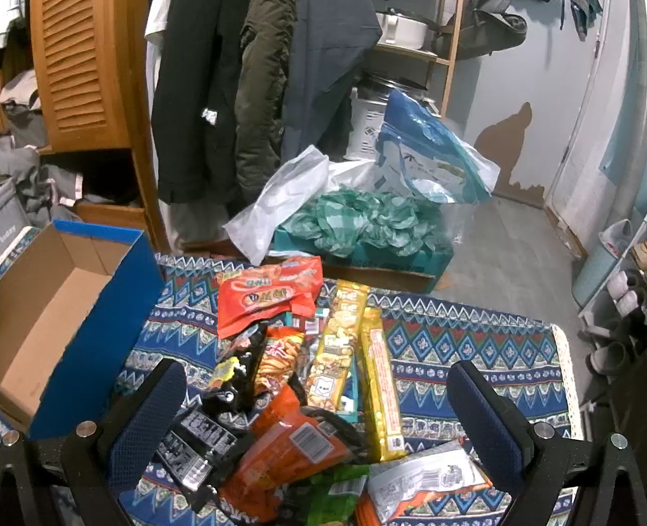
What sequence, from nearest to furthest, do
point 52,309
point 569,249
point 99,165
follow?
point 52,309 < point 99,165 < point 569,249

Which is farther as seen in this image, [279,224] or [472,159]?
[279,224]

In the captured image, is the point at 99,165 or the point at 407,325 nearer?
the point at 407,325

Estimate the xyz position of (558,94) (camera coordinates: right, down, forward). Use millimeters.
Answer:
(1222, -888, 1104)

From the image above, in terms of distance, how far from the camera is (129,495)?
20.9cm

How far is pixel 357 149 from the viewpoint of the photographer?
29.64 inches

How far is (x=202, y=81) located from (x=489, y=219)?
1.390 metres

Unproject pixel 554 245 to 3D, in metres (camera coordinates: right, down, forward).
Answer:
(1.204, -0.104, 1.310)

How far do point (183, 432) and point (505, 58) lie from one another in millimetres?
1735

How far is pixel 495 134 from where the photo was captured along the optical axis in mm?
1359

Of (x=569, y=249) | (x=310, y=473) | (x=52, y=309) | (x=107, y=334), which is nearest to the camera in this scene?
(x=310, y=473)

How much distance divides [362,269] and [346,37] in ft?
1.436

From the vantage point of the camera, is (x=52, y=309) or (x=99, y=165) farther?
(x=99, y=165)

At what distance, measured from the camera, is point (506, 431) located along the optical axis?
63mm

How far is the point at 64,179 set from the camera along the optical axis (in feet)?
2.628

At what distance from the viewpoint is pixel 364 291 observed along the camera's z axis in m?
0.393

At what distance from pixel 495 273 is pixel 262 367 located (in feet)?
3.581

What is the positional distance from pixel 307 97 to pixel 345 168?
0.186 metres

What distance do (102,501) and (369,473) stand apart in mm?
276

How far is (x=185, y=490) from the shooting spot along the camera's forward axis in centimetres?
19.4

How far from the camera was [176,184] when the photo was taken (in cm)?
62.0

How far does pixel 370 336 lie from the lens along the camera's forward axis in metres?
0.377

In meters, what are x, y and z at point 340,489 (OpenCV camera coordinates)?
(0.016, 0.206, 0.231)
